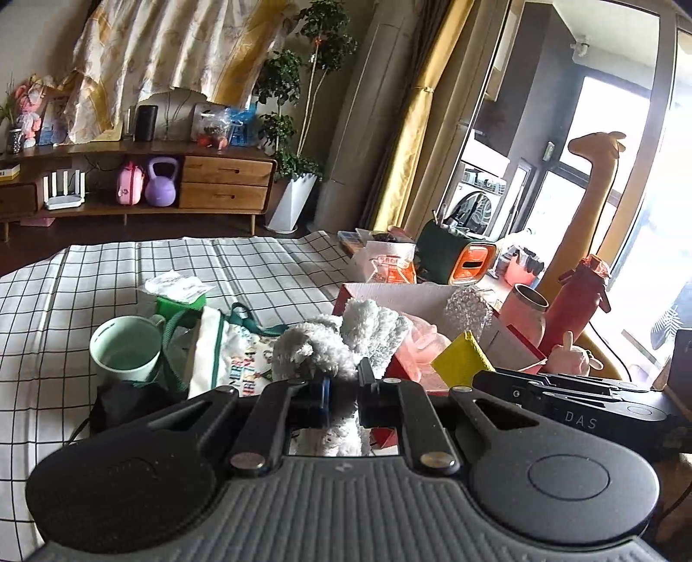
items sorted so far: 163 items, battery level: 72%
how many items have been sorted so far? 163 items have been sorted so far.
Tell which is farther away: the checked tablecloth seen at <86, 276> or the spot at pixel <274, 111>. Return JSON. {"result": "spot at pixel <274, 111>"}
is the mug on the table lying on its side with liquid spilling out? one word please no
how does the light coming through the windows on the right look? it's very bright and looks washed out in places.
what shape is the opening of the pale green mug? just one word round
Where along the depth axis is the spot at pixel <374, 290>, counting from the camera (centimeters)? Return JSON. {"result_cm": 49}
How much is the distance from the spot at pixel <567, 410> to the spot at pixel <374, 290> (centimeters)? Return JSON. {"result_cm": 37}
